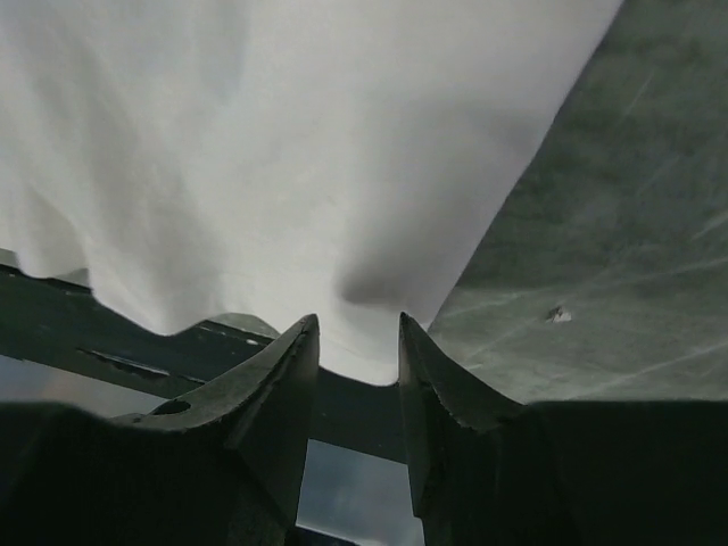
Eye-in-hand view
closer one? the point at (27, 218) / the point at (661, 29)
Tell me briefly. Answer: The point at (661, 29), it seems.
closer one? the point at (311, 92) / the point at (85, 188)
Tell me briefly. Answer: The point at (311, 92), it seems.
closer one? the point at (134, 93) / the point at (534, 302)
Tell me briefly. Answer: The point at (134, 93), it seems.
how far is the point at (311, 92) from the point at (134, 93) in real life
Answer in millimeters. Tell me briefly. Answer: Somewhere around 56 millimeters.
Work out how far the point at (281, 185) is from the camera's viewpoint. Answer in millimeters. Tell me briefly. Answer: Roughly 139 millimeters.
